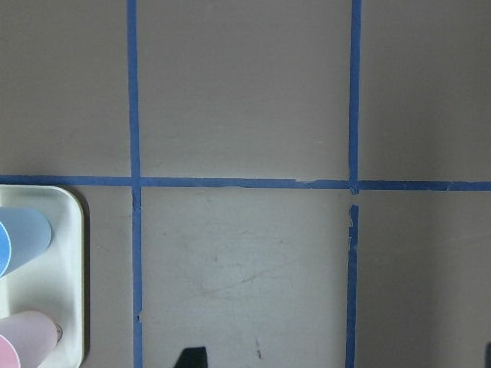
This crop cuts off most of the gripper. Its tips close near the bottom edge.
What's the distance from the claw tips to the cup at pixel 22,231? I need it in m. -> 0.41 meters
